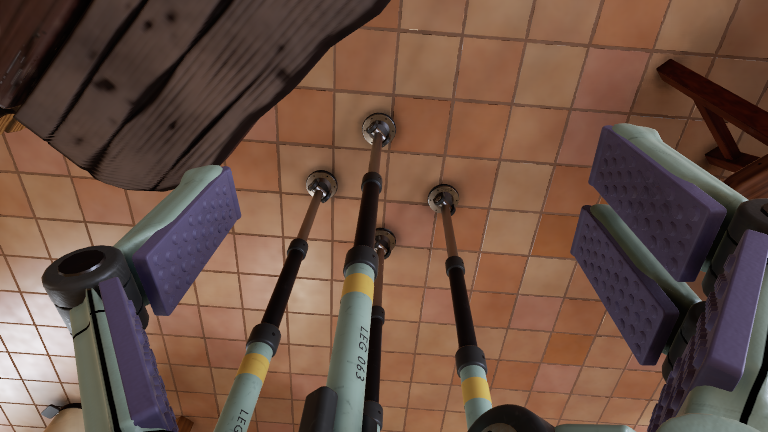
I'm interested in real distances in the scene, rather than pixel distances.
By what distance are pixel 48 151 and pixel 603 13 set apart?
1628mm

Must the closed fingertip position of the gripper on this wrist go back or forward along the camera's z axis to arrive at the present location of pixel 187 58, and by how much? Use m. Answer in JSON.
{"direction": "forward", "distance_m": 0.229}

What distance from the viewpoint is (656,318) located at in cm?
9.5

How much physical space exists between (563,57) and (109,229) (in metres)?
1.509

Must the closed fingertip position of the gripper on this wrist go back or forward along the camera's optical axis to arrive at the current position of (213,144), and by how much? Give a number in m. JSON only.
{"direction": "forward", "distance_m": 0.266}

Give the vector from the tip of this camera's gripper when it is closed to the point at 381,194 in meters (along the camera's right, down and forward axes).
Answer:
(-0.015, -0.063, 1.199)

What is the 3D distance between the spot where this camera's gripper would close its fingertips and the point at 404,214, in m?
1.233

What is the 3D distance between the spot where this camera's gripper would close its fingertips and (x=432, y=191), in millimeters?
1176

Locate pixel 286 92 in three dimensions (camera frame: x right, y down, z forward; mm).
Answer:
(-87, -110, 376)

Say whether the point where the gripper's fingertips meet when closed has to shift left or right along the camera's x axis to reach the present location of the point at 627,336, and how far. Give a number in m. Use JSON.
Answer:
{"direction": "right", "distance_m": 0.055}

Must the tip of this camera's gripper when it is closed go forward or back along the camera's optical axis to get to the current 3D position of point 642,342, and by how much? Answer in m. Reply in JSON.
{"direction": "back", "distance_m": 0.030}

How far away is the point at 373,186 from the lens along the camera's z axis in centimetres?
85.7

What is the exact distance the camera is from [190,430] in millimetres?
1887

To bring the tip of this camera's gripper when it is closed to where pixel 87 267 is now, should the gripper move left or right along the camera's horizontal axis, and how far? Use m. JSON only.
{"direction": "left", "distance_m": 0.068}

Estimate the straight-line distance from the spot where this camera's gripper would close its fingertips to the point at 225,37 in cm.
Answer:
29.7

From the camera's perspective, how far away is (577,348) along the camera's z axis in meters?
1.624

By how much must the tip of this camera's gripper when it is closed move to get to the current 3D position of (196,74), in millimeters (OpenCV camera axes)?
(-169, -117, 235)

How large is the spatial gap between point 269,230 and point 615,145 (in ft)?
4.500

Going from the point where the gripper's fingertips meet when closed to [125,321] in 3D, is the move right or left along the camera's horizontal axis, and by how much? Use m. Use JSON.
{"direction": "left", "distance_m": 0.053}

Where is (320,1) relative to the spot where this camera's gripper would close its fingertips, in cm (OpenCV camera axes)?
(-5.7, -16.5, 20.5)
